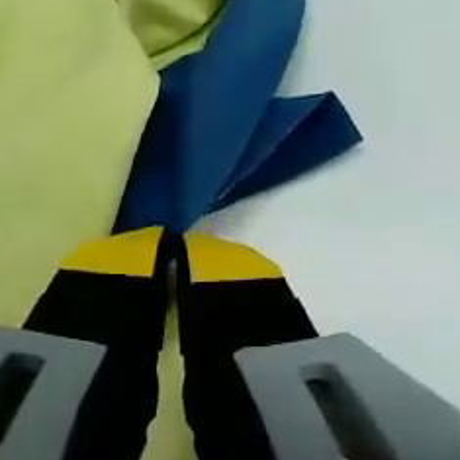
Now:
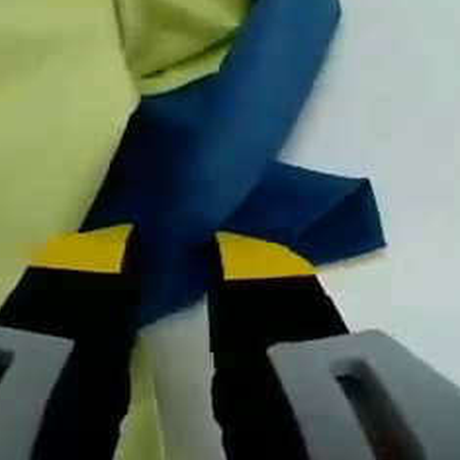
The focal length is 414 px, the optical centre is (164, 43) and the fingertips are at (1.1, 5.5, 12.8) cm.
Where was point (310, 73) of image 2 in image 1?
[279, 62]
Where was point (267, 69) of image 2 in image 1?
[238, 58]
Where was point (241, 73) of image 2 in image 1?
[214, 60]
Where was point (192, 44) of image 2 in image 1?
[171, 34]
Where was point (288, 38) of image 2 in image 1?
[258, 28]
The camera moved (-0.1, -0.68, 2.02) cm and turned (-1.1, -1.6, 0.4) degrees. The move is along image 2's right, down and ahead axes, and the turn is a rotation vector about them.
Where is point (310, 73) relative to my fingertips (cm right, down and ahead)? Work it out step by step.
Match in image 1: (279, 62)
Lens distortion: small
Corrected for the turn = (279, 62) rotated by (1.1, 1.6, -0.4) degrees = (292, 53)
Parallax in y = 53 - 73 = -20 px
Pixels from centre = 53 - 43 = 10 px
Depth = (focal length · move down - pixels from centre · move ahead) / parallax = (414 · (-0.68) - 10 · 2.02) / (-20) = (-281.52 - 20.2) / (-20) = -301.72 / (-20) = 15.1 cm
Right of the camera ≈ 5.6 cm
Down from the camera ≈ 1.1 cm
Offset = (right, down, depth) - fingertips = (5.6, 1.1, 15.1) - (1.1, 5.5, 12.8) = (4.5, -4.4, 2.3) cm
Between the fingers? no
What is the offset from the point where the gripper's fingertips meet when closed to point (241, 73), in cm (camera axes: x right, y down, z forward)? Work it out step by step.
Match in image 1: (214, 60)
Lens distortion: small
Corrected for the turn = (214, 60) rotated by (1.1, 1.6, -0.4) degrees = (226, 52)
Parallax in y = 52 - 73 = -21 px
Pixels from centre = 52 - 43 = 9 px
Depth = (focal length · move down - pixels from centre · move ahead) / parallax = (414 · (-0.68) - 9 · 2.02) / (-21) = (-281.52 - 18.18) / (-21) = -299.7 / (-21) = 14.3 cm
Right of the camera = (x - centre x) · depth / focal length = (241 - 164) · 14.3 / 414 = 2.7 cm
Down from the camera = (y - centre y) · depth / focal length = (73 - 43) · 14.3 / 414 = 1.0 cm
Offset = (right, down, depth) - fingertips = (2.7, 1.0, 14.3) - (1.1, 5.5, 12.8) = (1.6, -4.5, 1.5) cm
Between the fingers? no
